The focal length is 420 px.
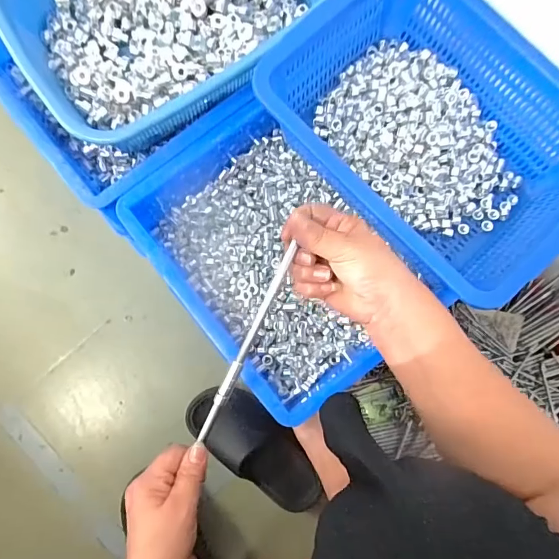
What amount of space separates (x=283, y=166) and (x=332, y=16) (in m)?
0.15

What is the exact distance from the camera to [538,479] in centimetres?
29.7

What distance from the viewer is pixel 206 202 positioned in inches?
20.58

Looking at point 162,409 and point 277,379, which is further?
point 162,409

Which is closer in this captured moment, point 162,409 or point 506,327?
point 506,327

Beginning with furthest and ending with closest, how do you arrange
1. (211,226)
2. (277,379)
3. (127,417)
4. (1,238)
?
(1,238) > (127,417) > (211,226) > (277,379)

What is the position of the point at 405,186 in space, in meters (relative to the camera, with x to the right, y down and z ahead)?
(0.134, -0.097, 0.466)

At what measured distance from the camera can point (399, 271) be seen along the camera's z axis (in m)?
0.34

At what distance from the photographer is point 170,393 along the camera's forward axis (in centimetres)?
72.2

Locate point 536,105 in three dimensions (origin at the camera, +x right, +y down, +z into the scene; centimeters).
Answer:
(26.0, -17.4, 45.3)

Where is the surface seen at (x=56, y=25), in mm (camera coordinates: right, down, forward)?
(-265, -298, 525)

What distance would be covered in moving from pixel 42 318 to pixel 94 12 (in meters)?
0.49

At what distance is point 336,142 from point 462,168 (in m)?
0.14

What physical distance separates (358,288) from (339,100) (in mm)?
246

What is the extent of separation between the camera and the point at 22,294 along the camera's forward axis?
0.76m

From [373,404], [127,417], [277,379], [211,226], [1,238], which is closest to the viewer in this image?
[277,379]

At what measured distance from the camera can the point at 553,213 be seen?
0.42 m

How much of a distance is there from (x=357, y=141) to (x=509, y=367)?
15.67 inches

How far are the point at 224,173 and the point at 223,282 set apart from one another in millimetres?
134

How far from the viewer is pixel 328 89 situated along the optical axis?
1.631 feet

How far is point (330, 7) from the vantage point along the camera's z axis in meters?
0.42

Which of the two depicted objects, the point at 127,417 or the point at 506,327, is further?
the point at 127,417

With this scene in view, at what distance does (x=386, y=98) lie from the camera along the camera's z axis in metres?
0.47
